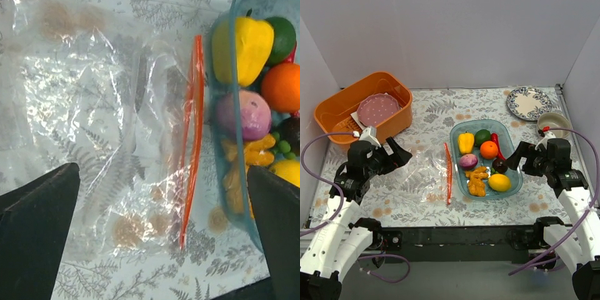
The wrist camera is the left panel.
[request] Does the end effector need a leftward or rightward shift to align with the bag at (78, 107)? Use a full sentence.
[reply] In the photo, the bag at (78, 107) is found to the left of the gripper.
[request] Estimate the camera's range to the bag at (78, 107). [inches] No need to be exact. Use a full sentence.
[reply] Looking through the camera, the bag at (78, 107) is about 13 inches away.
